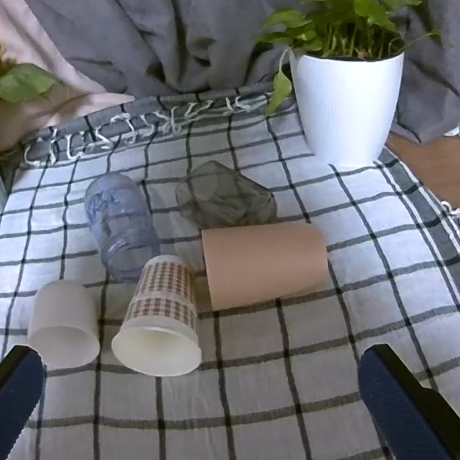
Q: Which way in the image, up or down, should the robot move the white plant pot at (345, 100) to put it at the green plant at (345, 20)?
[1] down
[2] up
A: 2
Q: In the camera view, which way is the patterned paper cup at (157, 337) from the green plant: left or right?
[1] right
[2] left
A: 2
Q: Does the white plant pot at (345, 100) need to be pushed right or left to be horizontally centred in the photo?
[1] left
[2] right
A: 1
